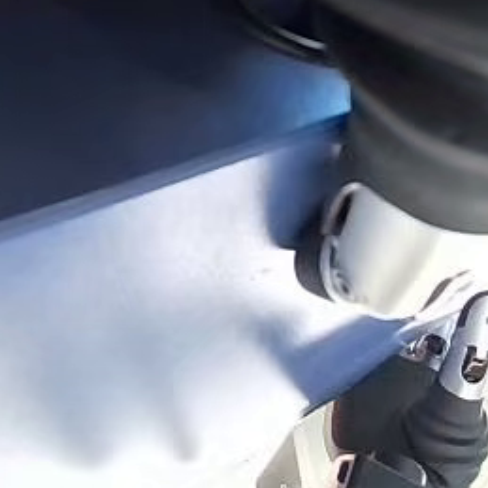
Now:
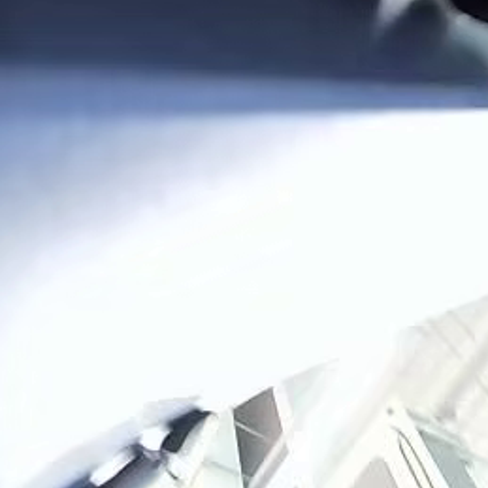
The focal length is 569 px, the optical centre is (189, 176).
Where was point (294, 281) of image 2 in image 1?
hidden
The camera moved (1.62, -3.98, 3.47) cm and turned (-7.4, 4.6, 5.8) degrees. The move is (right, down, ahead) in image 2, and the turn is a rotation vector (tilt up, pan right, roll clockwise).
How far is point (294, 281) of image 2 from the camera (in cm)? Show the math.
Match in image 1: hidden, so can't triangulate
Depth: about 10.7 cm
